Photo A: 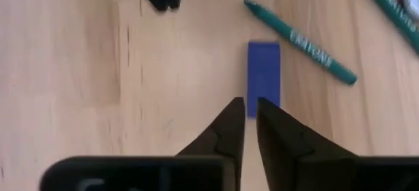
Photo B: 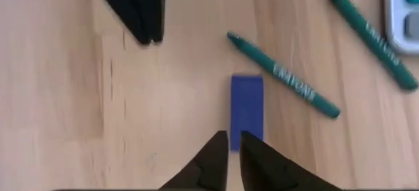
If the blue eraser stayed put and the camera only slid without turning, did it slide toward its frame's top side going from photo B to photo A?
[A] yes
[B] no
B
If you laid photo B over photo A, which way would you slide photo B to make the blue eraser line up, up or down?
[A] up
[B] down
A
